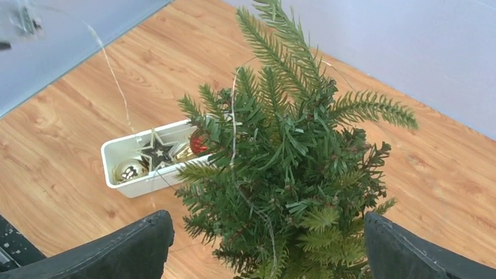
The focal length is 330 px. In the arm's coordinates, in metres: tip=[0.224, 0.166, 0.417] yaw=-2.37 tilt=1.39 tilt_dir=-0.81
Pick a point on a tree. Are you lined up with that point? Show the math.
Tree: at (284, 189)
Where the gripper would land, going straight down: (266, 266)
Error right in the image ≈ 0.011 m
Error up in the image ≈ 0.041 m
Image right, in the arm's axes = (cos(yaw), sin(yaw)) = (cos(-2.37), sin(-2.37)) = (-0.717, -0.697)
Image up, in the arm's axes = (-sin(yaw), cos(yaw)) = (0.697, -0.717)
Move = error right · image right + error up · image up = 0.011 · (-0.717, -0.697) + 0.041 · (0.697, -0.717) = (0.021, -0.037) m
New position = tip + move = (0.224, 0.166) + (0.021, -0.037) = (0.245, 0.129) m
Length of the move = √(0.021² + (-0.037)²) = 0.043 m
Lined up (within 0.02 m)? 0.043 ≥ 0.02, so no
